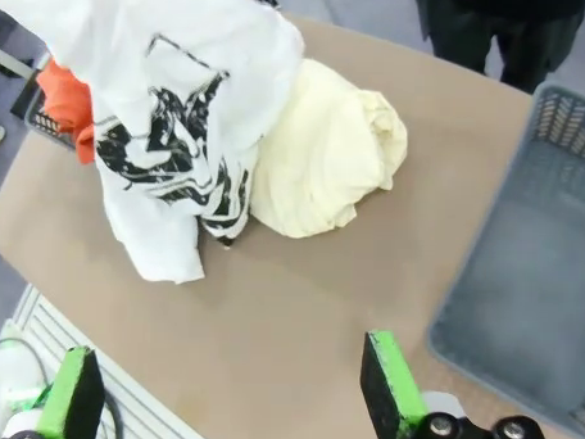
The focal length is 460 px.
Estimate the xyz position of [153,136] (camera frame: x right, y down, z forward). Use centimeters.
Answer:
(-10.6, -6.4, 34.5)

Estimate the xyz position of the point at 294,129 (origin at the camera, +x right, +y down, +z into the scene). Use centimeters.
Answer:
(0.3, -11.0, 56.1)

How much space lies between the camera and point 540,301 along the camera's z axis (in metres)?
0.481

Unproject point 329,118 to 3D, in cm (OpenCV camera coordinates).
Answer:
(4.4, -11.9, 54.4)

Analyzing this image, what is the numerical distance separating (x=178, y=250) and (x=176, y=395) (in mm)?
205

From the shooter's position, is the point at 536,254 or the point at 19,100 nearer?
the point at 536,254

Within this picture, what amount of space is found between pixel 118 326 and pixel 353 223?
0.375 metres

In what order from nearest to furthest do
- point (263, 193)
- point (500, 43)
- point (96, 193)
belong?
point (263, 193) → point (96, 193) → point (500, 43)

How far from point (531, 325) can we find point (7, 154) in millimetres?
2415

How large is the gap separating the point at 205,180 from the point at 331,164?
166mm

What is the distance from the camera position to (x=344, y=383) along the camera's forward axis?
534 millimetres

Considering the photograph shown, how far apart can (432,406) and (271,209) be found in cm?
48.8

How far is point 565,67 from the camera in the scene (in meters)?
1.360

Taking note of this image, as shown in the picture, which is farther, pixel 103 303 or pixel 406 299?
pixel 103 303

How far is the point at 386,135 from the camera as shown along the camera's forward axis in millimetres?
553

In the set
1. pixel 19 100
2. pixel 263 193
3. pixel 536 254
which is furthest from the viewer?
pixel 19 100

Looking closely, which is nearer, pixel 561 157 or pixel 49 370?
pixel 561 157

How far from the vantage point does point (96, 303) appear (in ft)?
2.208

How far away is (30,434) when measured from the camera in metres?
0.083

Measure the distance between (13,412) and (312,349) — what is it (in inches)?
26.09

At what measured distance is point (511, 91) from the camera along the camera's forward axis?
54.8 cm

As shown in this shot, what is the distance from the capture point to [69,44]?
0.225 metres

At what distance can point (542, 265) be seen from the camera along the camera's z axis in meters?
0.489
